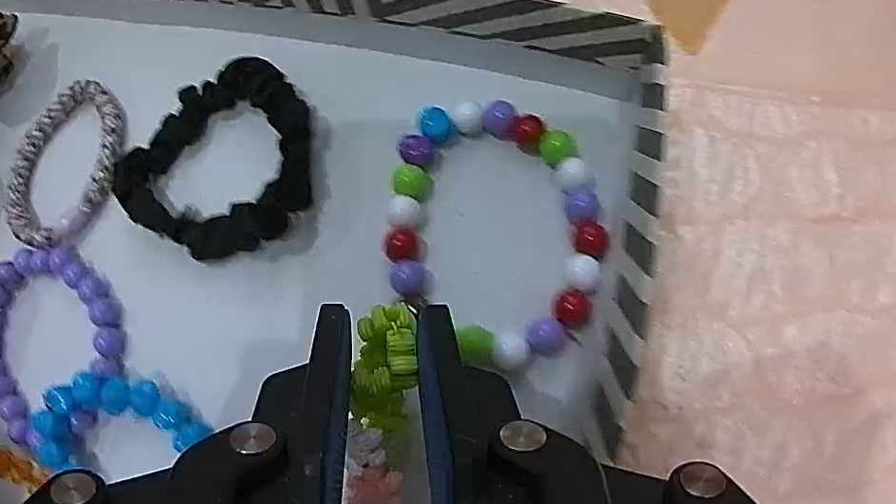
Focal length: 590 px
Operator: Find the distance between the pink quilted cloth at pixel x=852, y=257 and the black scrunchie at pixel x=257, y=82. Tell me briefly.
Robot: roughly 186 mm
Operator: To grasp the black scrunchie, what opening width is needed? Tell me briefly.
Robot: Something like 57 mm.
